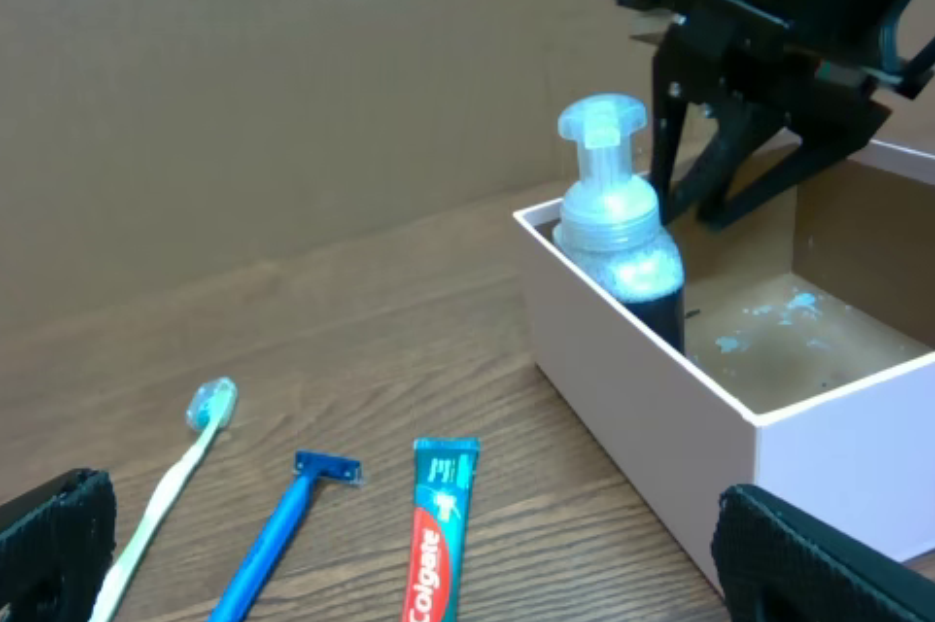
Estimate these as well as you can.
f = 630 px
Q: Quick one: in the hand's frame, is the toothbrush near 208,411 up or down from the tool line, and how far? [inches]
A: Down 7.2 in
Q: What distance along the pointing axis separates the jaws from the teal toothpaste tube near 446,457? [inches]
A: About 7.4 in
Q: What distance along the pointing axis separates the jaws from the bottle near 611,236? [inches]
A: About 7.3 in
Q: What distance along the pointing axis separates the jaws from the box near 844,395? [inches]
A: About 3.3 in
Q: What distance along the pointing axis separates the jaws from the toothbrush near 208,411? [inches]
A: About 10.3 in
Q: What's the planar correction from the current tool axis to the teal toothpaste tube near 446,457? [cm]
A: Right 1.8 cm, down 15.5 cm
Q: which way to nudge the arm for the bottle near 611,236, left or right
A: Right
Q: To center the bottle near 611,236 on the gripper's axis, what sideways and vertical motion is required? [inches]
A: Right 3.4 in, down 1.2 in
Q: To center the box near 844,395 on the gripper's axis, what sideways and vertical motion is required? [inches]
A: Right 5.1 in, down 1.6 in
